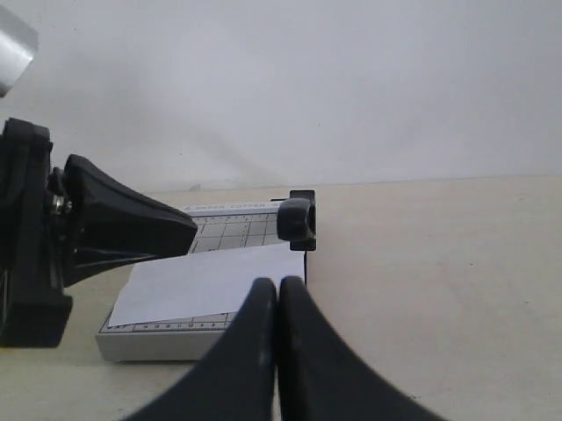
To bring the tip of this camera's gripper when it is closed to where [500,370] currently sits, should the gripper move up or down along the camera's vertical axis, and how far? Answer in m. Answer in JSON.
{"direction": "down", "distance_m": 0.112}

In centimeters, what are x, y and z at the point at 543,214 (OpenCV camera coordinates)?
(33.5, 2.8, 55.4)

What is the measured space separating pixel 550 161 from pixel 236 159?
47.0 centimetres

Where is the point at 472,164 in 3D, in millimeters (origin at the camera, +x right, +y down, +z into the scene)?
(291, -42, 658)

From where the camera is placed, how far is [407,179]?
679 millimetres

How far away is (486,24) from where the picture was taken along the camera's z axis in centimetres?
56.6

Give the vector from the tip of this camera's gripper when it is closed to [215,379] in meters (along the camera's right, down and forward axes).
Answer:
(-0.010, -0.002, -0.050)

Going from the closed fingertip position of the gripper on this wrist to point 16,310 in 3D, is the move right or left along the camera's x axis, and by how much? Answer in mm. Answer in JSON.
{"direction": "left", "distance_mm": 92}

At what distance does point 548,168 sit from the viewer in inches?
25.59

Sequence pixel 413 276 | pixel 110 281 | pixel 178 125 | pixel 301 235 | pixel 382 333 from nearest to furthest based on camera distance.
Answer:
1. pixel 301 235
2. pixel 382 333
3. pixel 413 276
4. pixel 110 281
5. pixel 178 125

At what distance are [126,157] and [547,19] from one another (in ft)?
2.066

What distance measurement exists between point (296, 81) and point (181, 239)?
438mm

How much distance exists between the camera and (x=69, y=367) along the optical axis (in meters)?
0.399

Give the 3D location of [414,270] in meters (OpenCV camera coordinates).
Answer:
(0.147, 0.086, 0.477)

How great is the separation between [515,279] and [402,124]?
274 millimetres

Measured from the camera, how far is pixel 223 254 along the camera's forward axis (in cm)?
47.2

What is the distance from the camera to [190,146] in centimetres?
68.5

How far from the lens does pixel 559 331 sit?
381mm

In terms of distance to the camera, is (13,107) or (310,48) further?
(13,107)

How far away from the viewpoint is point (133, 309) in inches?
15.97

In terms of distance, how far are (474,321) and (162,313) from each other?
11.25 inches

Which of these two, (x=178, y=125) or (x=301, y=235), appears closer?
(x=301, y=235)

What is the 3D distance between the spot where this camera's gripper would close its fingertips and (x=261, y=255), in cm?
34.5

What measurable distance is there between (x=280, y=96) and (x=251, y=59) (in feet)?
0.219

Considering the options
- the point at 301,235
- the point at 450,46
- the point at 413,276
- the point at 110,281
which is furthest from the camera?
the point at 450,46

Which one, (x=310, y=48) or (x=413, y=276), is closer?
(x=413, y=276)

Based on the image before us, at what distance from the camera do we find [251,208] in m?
0.553
